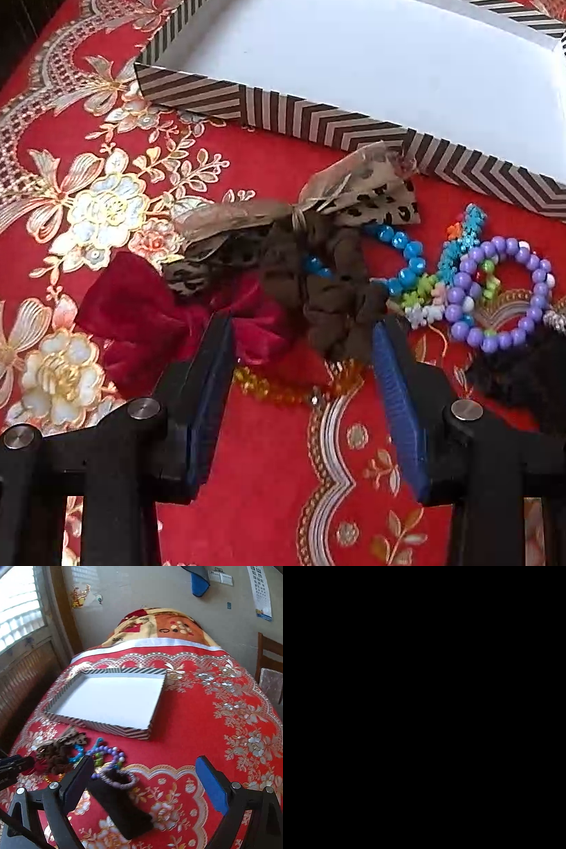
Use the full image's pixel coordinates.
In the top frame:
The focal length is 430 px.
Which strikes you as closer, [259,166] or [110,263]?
[110,263]

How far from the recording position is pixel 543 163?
0.26m

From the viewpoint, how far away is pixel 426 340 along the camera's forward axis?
0.21 meters

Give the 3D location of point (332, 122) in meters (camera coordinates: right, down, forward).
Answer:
(0.028, -0.093, 0.234)

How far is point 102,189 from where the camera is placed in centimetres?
24.6

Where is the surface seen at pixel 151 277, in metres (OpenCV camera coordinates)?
(-0.064, -0.002, 0.202)

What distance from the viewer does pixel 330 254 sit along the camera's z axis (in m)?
0.21

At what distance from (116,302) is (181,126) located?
0.439 ft

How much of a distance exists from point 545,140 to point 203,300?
0.27m

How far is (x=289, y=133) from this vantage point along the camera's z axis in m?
0.26

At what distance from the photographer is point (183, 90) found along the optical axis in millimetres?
247

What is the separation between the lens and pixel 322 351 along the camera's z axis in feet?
0.59

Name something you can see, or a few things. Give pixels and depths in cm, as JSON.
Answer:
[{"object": "red bow", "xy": [169, 323], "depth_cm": 19.1}, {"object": "tray", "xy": [363, 129], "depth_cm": 23.1}]

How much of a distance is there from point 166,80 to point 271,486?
24.1cm

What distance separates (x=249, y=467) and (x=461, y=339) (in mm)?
122

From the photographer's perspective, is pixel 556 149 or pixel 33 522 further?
pixel 556 149

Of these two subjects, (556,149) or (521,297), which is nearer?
(521,297)

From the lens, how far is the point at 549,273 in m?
0.22
